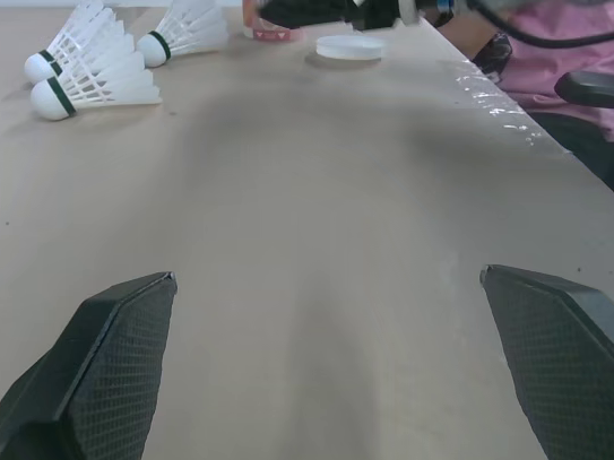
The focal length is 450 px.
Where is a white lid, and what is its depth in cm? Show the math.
Pixel: (347, 48)
Opposite edges: (317, 46), (386, 46)
Apparent span = 386 − 317 = 69 px
True span ≈ 6.9 cm
Depth = focal length × true span ÷ apparent span = 450 × 6.9 ÷ 69 = 45.0 cm
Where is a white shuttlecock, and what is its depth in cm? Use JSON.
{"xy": [193, 27], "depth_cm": 39.3}
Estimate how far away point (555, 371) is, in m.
0.07
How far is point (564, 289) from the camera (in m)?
0.07
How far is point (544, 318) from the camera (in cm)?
7.7
